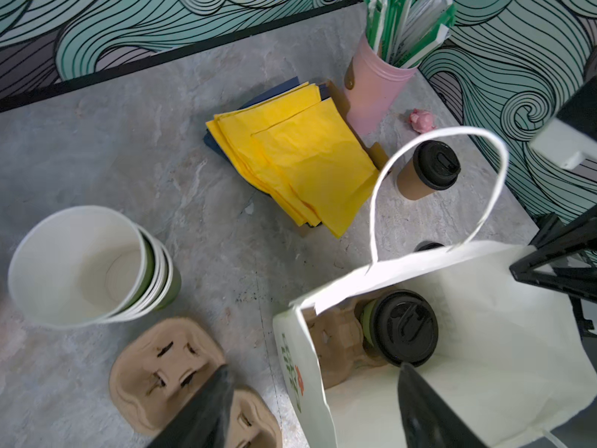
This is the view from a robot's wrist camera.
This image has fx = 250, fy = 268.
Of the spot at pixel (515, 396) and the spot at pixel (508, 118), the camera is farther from the spot at pixel (508, 118).
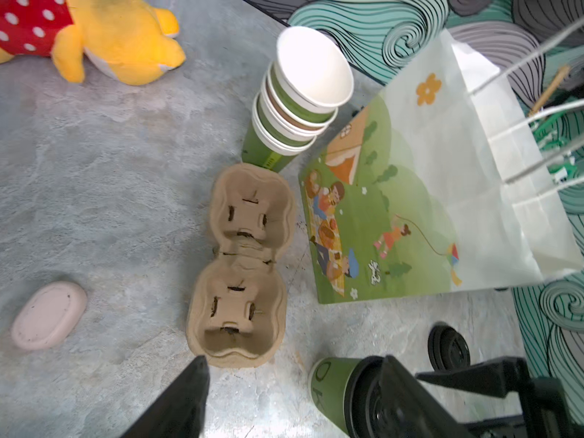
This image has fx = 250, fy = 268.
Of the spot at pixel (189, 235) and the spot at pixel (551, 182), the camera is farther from the spot at pixel (189, 235).
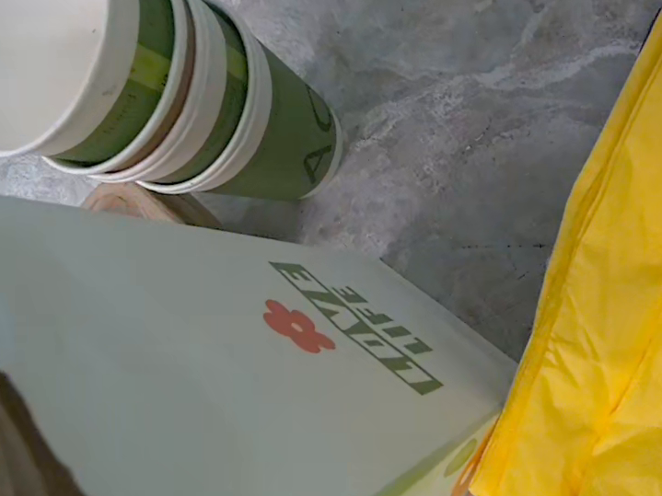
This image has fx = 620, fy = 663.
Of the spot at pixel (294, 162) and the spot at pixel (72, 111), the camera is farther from the spot at pixel (294, 162).
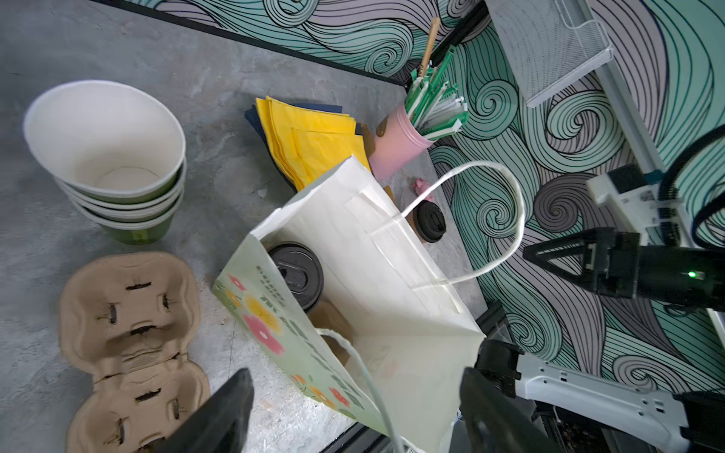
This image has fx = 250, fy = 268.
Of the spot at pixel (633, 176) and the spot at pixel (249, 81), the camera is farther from the spot at pixel (249, 81).
